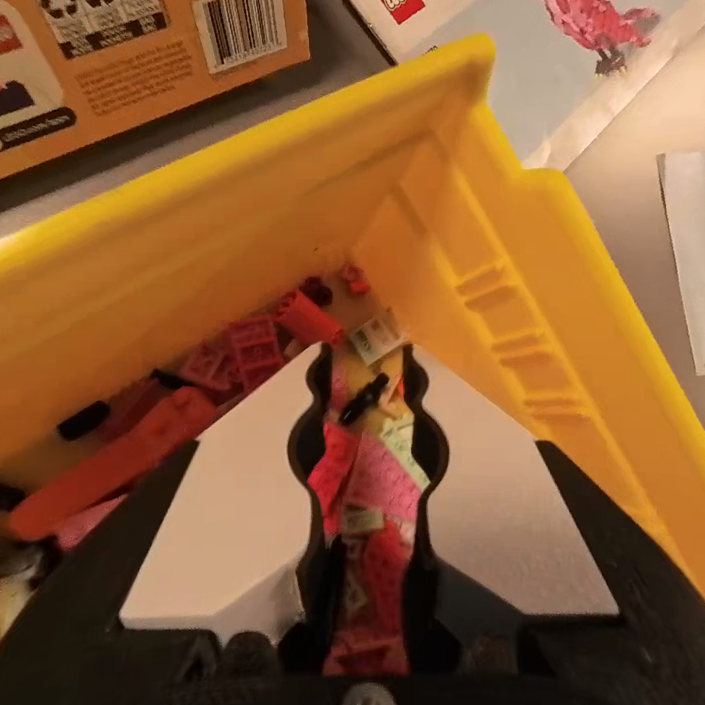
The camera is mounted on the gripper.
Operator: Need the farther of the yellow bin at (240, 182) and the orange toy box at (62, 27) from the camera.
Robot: orange toy box
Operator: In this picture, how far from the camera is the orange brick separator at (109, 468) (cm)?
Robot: 15.9
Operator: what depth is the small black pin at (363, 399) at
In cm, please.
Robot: 18.8
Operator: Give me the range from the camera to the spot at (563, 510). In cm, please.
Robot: 7.6
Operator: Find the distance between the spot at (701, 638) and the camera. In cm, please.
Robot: 5.5
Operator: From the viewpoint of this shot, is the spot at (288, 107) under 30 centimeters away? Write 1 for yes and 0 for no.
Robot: 1
